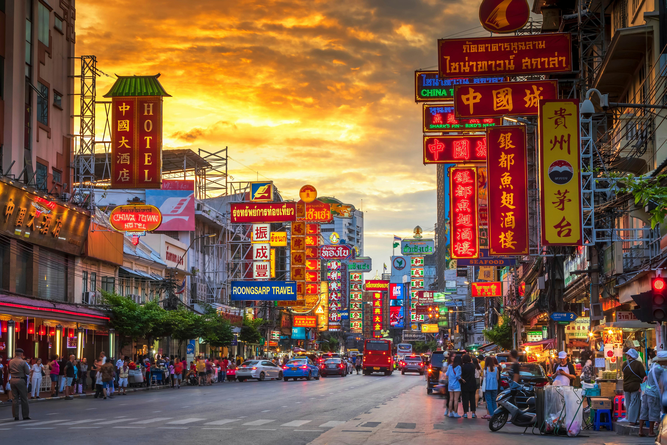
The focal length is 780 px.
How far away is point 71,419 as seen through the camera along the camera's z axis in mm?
19781

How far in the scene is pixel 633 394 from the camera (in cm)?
1708

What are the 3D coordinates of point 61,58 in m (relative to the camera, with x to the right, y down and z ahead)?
(-14.30, -8.59, 41.06)

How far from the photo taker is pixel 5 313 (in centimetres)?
2938

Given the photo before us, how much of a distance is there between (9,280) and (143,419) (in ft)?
59.5

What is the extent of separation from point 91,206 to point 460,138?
766 inches

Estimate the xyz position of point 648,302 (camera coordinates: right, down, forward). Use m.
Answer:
(5.81, 1.48, 14.41)

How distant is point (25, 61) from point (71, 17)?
6.88 metres

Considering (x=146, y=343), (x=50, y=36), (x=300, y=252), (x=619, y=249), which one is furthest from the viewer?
(x=300, y=252)

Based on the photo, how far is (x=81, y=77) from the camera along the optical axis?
1598 inches

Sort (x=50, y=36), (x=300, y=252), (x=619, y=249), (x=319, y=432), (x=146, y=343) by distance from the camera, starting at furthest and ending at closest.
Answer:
(x=300, y=252), (x=146, y=343), (x=50, y=36), (x=619, y=249), (x=319, y=432)

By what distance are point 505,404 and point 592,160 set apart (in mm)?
9802

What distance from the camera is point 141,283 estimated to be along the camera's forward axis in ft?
174

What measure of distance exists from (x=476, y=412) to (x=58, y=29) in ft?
97.4

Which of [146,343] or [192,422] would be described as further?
[146,343]

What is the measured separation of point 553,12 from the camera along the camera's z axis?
134 ft

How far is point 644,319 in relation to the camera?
1454 centimetres

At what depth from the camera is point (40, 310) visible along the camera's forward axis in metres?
32.1

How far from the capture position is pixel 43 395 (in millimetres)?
33281

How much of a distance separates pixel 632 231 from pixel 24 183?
999 inches

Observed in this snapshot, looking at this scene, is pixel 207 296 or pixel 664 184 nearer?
pixel 664 184

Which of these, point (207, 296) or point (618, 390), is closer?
point (618, 390)

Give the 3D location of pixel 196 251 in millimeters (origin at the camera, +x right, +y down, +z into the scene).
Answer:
(-12901, 2696, 73688)
